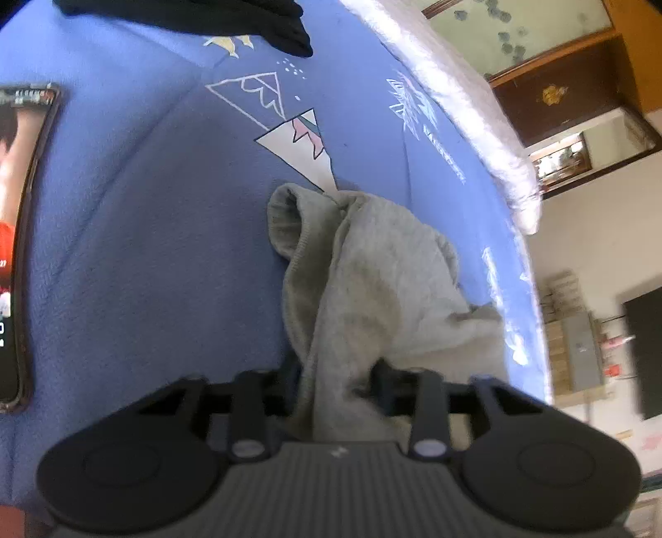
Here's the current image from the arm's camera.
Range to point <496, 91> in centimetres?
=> 187.1
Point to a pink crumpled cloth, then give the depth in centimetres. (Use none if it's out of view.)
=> none
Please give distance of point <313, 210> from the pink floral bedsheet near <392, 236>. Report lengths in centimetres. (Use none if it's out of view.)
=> none
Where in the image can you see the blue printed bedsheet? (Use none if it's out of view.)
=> <145, 248>
